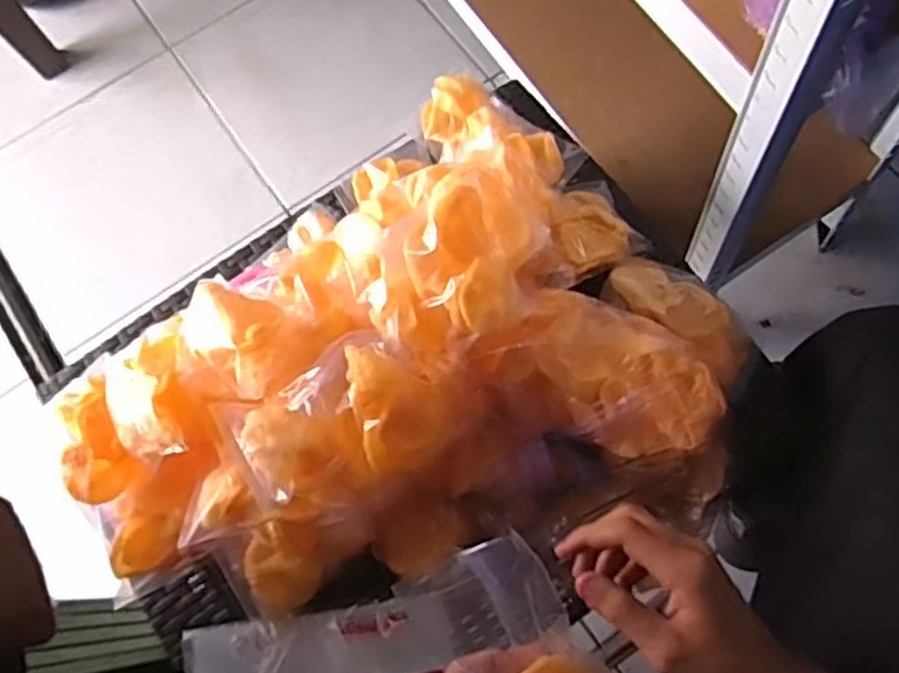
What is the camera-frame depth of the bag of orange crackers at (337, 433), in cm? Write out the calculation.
Opposite edges: (255, 496), (457, 387)
Real size parallel to the image plane ≈ 16.4 cm
Size in the image = √((457 − 255)² + (496 − 387)²) = 230 px
Focal length ≈ 780 px
Depth = focal length × real size / size in the image = 780 × 16.4 / 230 = 55.6 cm
